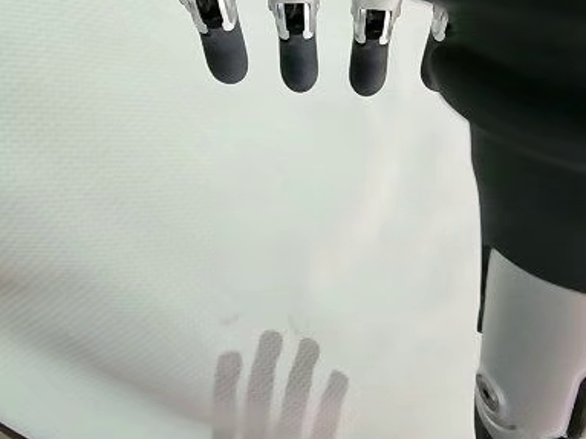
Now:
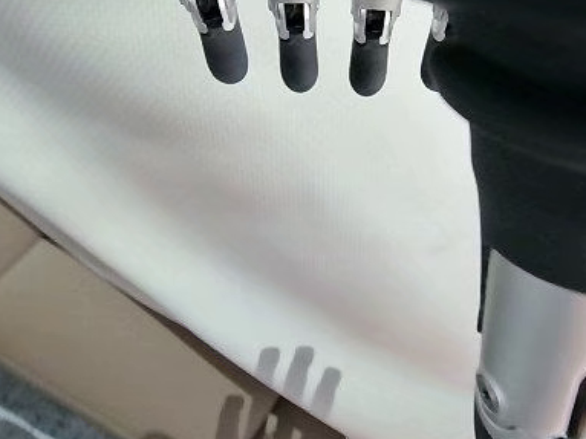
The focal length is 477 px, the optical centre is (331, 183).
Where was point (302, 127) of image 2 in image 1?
[46, 206]
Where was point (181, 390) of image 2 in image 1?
out of view
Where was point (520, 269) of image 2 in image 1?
on the gripper
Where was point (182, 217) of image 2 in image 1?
out of view
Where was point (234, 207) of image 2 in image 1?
out of view
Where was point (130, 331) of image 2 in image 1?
out of view
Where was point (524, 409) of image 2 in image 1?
on the gripper
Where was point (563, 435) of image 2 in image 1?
on the gripper
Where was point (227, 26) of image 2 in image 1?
on the gripper
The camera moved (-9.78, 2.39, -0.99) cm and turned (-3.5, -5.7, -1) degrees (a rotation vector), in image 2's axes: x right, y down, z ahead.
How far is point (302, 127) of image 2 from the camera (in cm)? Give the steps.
Same point in image 1: (46, 206)
Lens distortion: small
Without the rotation = (46, 206) rotated by (3.5, 5.7, 1) degrees = (107, 172)
Disparity in x = 107 − 302 = -195 px
Pixels from centre = 107 − 331 = -224 px
Depth = (focal length × move right − pixels from centre × move ahead) ÷ disparity = (477 × (-9.78) − (-224) × (-0.99)) ÷ (-195) = (-4665.06 − 221.76) ÷ (-195) = -4886.82 ÷ (-195) = 25.1 cm
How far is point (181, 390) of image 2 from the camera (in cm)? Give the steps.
Same point in image 1: out of view, so can't triangulate
Depth ≈ 33.0 cm
